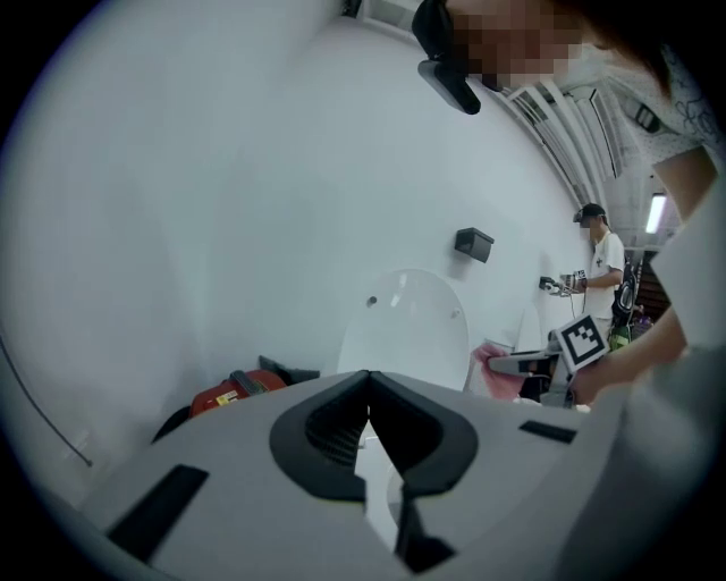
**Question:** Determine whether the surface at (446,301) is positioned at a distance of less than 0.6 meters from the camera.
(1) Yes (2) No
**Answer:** 1

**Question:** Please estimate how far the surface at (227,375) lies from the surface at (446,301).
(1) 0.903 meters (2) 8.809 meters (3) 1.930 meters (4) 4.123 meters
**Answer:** 1

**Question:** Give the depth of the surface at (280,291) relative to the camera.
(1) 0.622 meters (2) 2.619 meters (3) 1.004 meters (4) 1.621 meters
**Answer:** 1

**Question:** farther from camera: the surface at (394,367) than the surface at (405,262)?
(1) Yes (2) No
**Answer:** 2

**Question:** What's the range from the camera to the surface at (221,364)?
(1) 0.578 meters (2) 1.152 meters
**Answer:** 1

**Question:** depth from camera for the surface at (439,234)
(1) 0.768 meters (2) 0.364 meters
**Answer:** 1

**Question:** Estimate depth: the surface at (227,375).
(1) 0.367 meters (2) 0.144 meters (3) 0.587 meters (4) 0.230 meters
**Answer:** 3

